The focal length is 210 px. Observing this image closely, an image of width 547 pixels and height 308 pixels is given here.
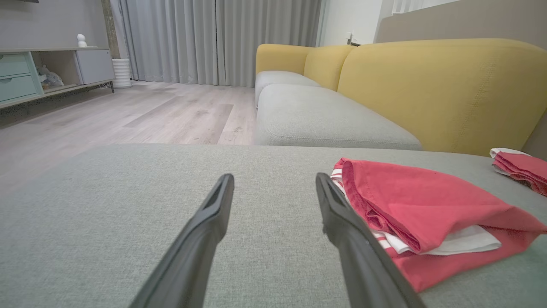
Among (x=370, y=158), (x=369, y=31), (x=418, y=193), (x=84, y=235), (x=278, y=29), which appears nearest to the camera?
(x=84, y=235)

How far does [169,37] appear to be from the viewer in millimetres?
3131

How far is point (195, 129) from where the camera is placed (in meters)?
1.550

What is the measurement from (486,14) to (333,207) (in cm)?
129.3

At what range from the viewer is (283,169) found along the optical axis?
1.129 ft

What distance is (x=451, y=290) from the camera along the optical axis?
181 mm

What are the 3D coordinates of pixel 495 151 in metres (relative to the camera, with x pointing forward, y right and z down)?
(0.409, 0.459, -0.023)

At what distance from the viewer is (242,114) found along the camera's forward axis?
2010 mm

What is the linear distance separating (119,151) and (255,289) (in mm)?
379

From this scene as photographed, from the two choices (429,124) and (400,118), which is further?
(400,118)

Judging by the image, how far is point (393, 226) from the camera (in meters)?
0.203

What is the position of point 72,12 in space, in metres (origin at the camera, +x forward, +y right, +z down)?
(2.087, -2.165, -1.629)

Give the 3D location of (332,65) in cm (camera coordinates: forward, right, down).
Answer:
(168.7, 48.3, -79.4)

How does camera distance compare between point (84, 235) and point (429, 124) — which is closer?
point (84, 235)

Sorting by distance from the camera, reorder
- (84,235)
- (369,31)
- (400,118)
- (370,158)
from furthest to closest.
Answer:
(369,31) > (400,118) > (370,158) > (84,235)

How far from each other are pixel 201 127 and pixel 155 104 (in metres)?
0.925

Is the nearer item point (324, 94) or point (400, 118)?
point (400, 118)

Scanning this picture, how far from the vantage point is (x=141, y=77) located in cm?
334.6

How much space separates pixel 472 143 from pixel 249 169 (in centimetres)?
73.9

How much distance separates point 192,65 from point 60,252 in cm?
372.4

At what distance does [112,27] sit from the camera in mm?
2489

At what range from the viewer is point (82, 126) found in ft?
4.756

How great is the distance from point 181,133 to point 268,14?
266.2 cm
